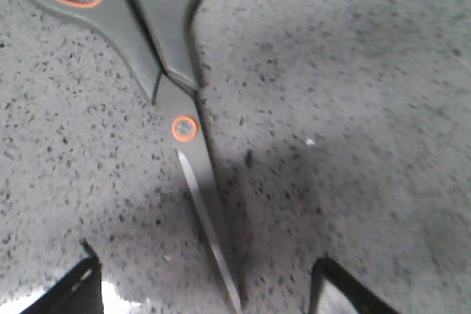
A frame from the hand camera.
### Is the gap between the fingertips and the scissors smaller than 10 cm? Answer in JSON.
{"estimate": false}

